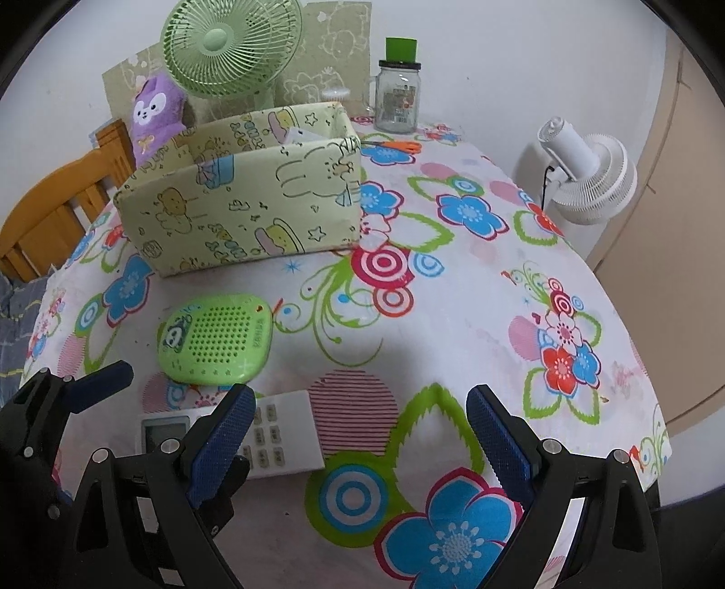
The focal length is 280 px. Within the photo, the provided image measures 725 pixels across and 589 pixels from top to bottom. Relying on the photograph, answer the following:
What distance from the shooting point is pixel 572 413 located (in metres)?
0.145

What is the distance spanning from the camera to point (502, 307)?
19.8 centimetres

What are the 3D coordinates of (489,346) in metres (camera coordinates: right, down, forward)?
(0.089, 0.025, 0.179)

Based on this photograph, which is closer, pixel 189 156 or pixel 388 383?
pixel 388 383

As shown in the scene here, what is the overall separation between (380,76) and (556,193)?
0.510 m

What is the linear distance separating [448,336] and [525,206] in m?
0.237

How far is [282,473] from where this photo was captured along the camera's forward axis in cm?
11.7

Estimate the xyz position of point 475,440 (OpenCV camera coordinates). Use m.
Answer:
(0.067, 0.076, 0.141)

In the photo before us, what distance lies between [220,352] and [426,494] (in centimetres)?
15.2

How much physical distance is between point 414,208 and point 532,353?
182mm

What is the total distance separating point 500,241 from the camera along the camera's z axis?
24.6 centimetres

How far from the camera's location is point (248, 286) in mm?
209

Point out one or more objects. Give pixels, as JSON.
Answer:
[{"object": "white fan", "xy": [589, 177]}, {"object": "wooden chair", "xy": [55, 213]}]

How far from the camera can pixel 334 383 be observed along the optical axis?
6.48 inches

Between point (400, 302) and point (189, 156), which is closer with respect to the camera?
point (400, 302)

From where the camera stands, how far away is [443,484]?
12.7 centimetres

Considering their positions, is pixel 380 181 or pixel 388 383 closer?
pixel 388 383

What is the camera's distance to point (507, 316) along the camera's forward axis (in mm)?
192
